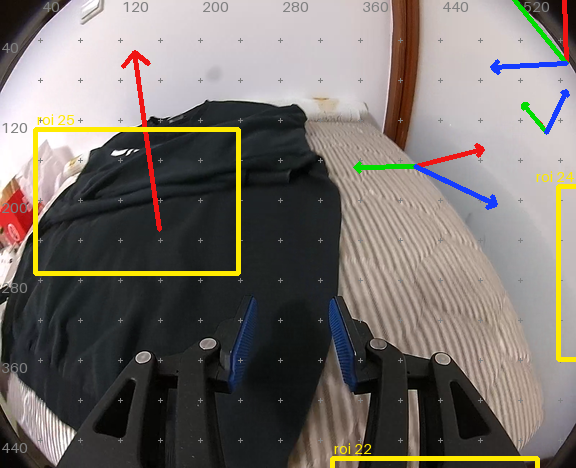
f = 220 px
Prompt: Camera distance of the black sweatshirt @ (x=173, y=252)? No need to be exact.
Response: From the lens, the black sweatshirt @ (x=173, y=252) is about 18 centimeters away.

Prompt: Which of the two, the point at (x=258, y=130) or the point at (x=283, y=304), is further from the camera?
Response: Of the pair the point at (x=258, y=130) and the point at (x=283, y=304), the one farther out is the point at (x=258, y=130).

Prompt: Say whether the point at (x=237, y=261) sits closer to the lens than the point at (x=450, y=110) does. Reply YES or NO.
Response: YES.

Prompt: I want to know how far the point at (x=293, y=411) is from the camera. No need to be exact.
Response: In this image, the depth of the point at (x=293, y=411) is roughly 10 centimeters.

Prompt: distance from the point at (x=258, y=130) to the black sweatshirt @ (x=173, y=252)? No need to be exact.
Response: The straight-line distance between the point at (x=258, y=130) and the black sweatshirt @ (x=173, y=252) is 25 centimeters.

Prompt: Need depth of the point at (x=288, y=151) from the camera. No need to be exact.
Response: The camera sees the point at (x=288, y=151) at a depth of 27 centimeters.

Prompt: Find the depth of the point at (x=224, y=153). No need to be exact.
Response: The range from the camera to the point at (x=224, y=153) is 28 centimeters.

